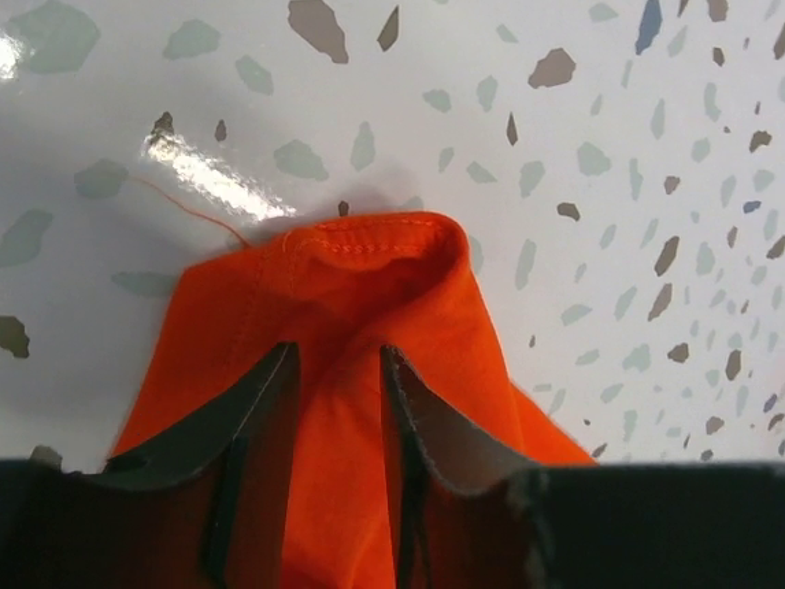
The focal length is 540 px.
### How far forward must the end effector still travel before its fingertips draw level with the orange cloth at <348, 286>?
0.8 inches in the pointing direction.

